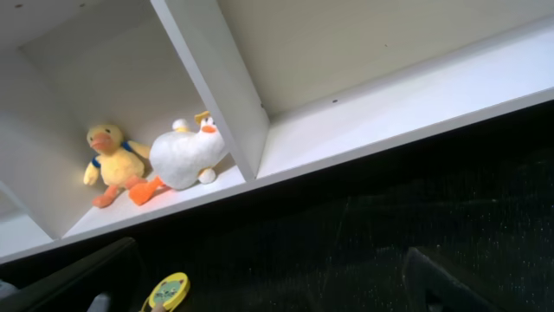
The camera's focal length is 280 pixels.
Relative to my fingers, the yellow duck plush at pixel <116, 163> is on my left.
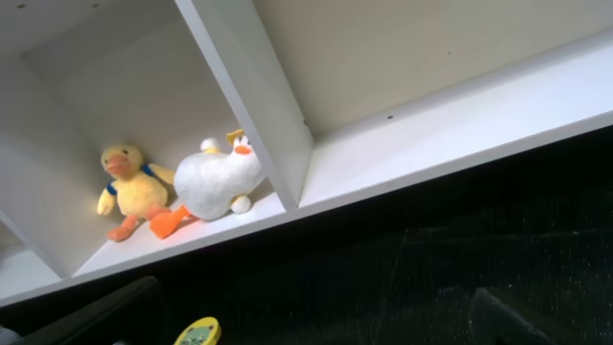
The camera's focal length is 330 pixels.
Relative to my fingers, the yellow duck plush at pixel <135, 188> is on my left.
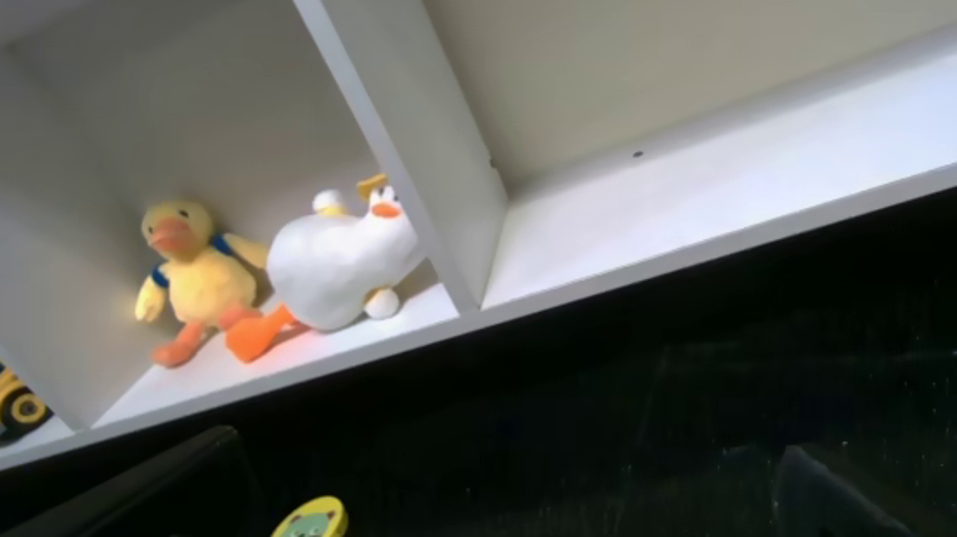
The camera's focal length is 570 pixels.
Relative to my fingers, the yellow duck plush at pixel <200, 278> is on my left.
